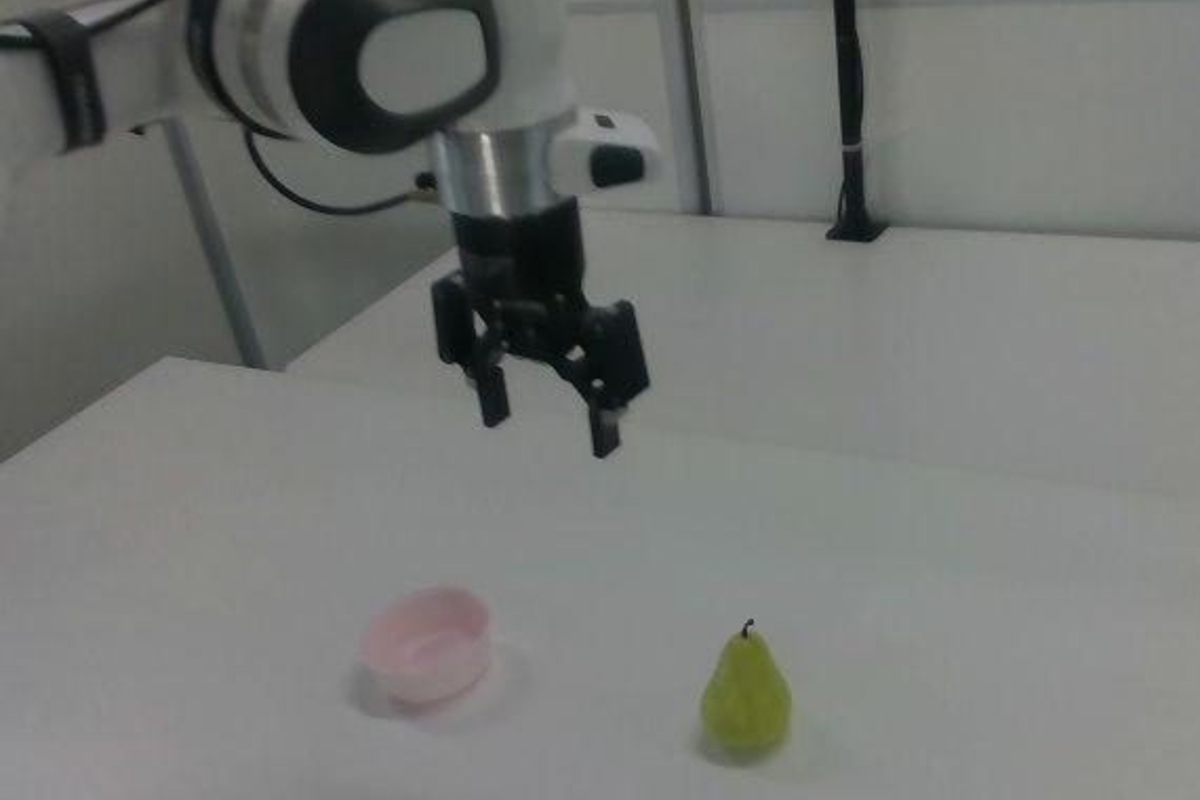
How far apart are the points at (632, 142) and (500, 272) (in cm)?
10.6
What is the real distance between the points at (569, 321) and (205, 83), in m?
0.233
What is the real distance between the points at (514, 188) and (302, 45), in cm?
14.6
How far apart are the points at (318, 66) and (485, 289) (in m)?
0.182
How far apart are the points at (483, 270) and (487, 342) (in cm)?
7.0
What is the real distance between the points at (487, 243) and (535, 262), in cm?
2.9
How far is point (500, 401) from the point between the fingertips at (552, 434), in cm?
4.6
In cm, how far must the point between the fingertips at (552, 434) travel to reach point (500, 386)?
5.0
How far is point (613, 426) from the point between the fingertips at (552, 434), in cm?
6.0
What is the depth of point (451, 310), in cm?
81.3
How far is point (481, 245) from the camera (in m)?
0.731
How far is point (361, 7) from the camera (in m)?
0.589
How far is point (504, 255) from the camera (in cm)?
73.0
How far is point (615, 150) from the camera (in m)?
0.714
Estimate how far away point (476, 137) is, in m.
0.685
